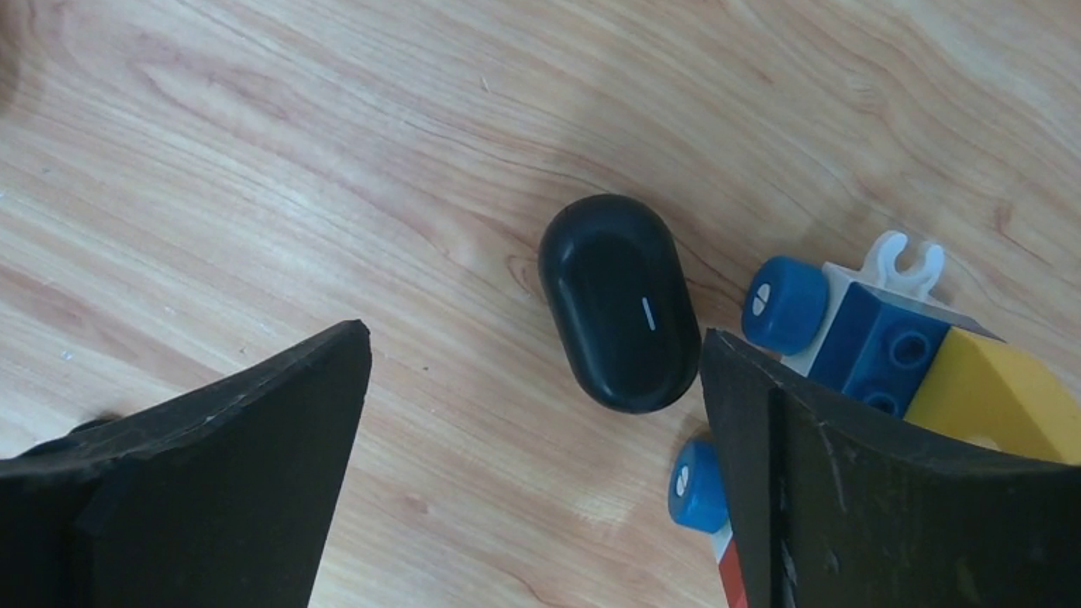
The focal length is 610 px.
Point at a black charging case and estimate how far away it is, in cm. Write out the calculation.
Location: (609, 268)
Edge pixels: (588, 197), (651, 411)
Span in the image = √((651 − 588)² + (411 − 197)²) = 223 px
Real span ≈ 6.4 cm
Depth = focal length × real span ÷ span in the image = 610 × 6.4 ÷ 223 = 17.5 cm
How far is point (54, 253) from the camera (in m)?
0.199
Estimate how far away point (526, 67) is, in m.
0.174
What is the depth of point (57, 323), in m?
0.206
